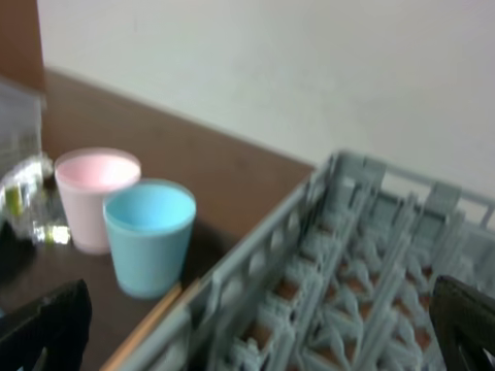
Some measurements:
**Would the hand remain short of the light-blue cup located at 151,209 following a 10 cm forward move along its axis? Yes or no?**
Yes

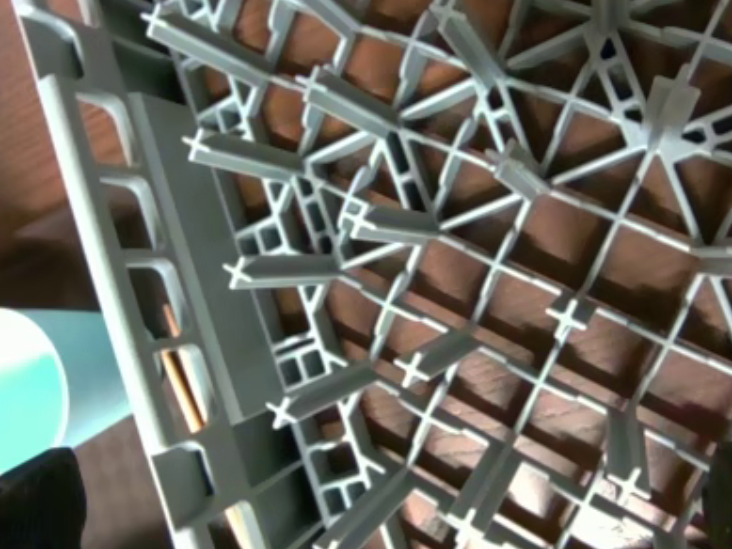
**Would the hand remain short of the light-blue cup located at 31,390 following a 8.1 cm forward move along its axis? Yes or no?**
Yes

